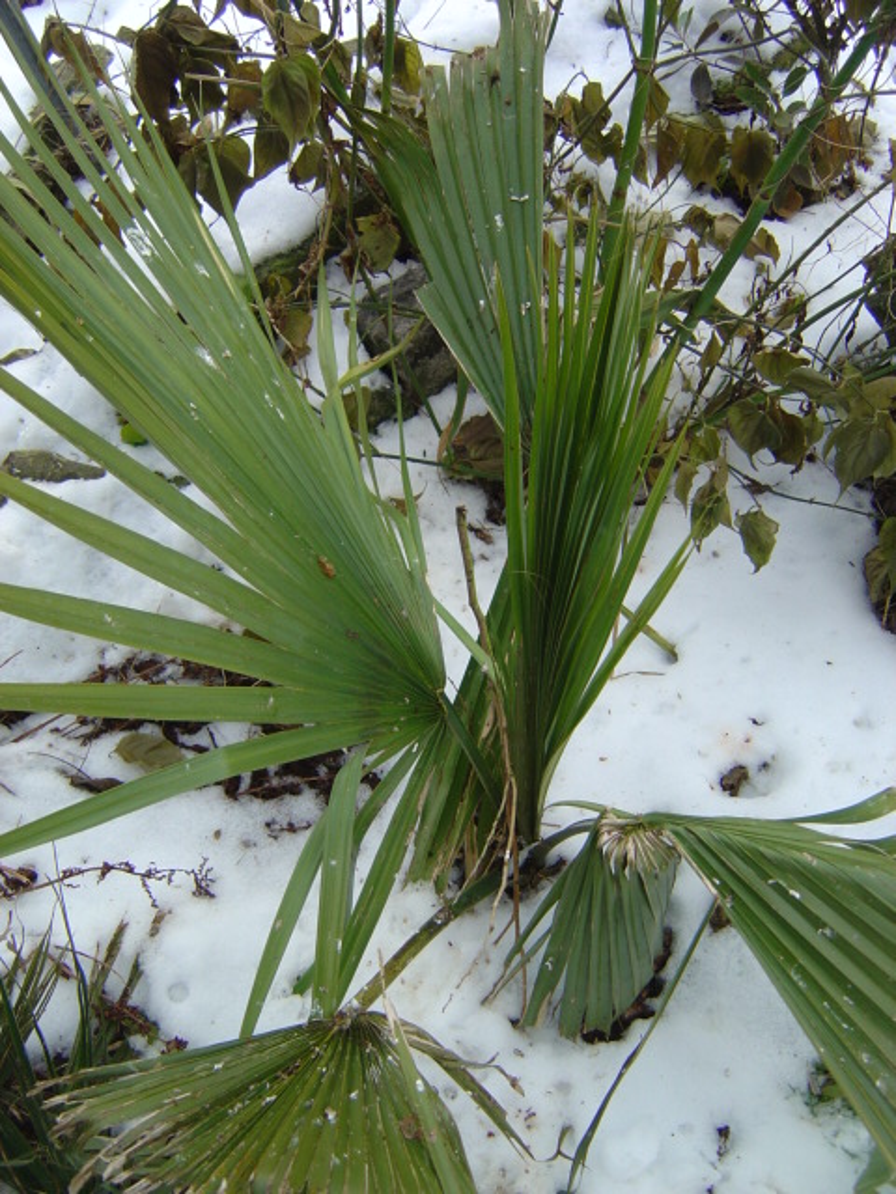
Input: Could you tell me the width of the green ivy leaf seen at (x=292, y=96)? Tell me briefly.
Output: roughly 0.2 ft
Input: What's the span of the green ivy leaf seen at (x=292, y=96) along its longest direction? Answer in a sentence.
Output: I'd say 0.3 ft.
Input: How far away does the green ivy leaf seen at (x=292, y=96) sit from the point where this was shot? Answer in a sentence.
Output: That's 5.0 ft.
